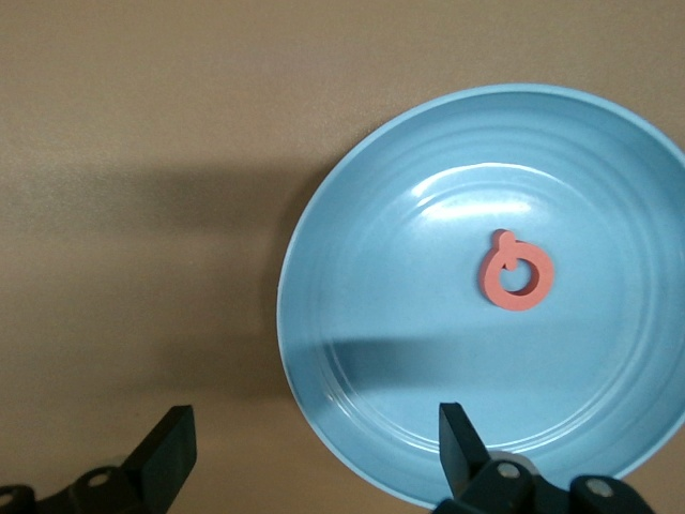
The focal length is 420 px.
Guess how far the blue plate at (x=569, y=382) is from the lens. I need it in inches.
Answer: 8.2 inches
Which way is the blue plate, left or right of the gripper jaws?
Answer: right
